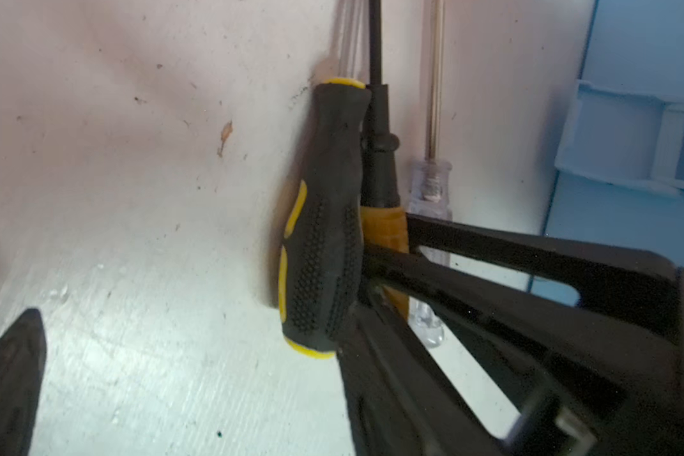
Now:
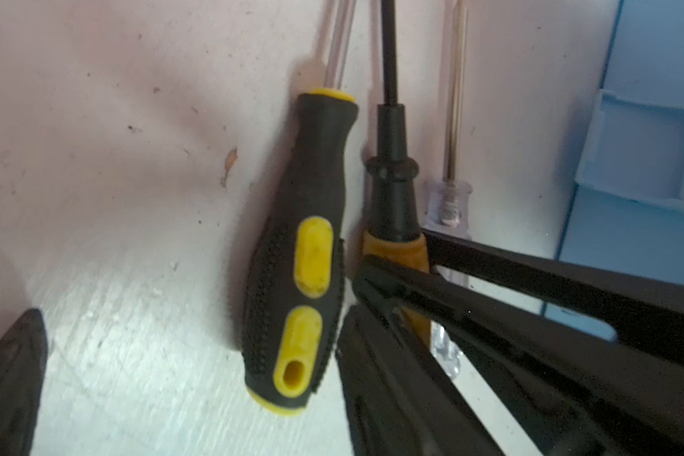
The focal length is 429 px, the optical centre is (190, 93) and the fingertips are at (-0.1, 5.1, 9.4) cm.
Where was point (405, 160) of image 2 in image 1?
[386, 134]
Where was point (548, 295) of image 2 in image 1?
[518, 265]
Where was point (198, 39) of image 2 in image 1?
[196, 22]
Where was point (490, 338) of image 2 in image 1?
[462, 308]
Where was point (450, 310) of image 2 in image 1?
[426, 285]
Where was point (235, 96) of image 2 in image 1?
[230, 74]
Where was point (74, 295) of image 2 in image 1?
[86, 248]
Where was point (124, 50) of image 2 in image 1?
[131, 30]
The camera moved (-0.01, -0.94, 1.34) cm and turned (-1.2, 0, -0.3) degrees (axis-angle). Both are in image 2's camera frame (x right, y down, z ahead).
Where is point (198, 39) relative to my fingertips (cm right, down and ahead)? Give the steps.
Same point in image 1: (196, 22)
Lens distortion: small
Without the rotation = (196, 22) rotated by (1.2, 0, 0.3) degrees = (196, 13)
Disparity in y = 13 - 39 = -26 px
Pixels from centre = 13 - 93 = -80 px
Depth = (focal length * move down - pixels from centre * move ahead) / disparity = (429 * (-0.94) - (-80) * 1.34) / (-26) = (-403.26 - (-107.2)) / (-26) = -296.06 / (-26) = 11.4 cm
Right of the camera = (x - centre x) * depth / focal length = (198 - 190) * 11.4 / 429 = 0.2 cm
Down from the camera = (y - centre y) * depth / focal length = (39 - 93) * 11.4 / 429 = -1.4 cm
From the fingertips = (right, down, depth) - fingertips = (0.2, -1.4, 11.4) - (-0.1, 5.1, 9.4) = (0.3, -6.5, 2.0) cm
If I closed now, would that point be between the fingertips? no
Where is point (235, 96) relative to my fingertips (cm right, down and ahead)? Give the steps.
Same point in image 1: (230, 74)
Lens distortion: small
Without the rotation = (230, 74) rotated by (1.2, 0, 0.3) degrees = (230, 65)
Disparity in y = 65 - 96 = -31 px
Pixels from centre = 65 - 93 = -28 px
Depth = (focal length * move down - pixels from centre * move ahead) / disparity = (429 * (-0.94) - (-28) * 1.34) / (-31) = (-403.26 - (-37.52)) / (-31) = -365.74 / (-31) = 11.8 cm
Right of the camera = (x - centre x) * depth / focal length = (235 - 190) * 11.8 / 429 = 1.2 cm
Down from the camera = (y - centre y) * depth / focal length = (96 - 93) * 11.8 / 429 = 0.1 cm
From the fingertips = (right, down, depth) - fingertips = (1.2, 0.1, 11.8) - (-0.1, 5.1, 9.4) = (1.3, -5.0, 2.4) cm
If I closed now, would that point be between the fingertips? no
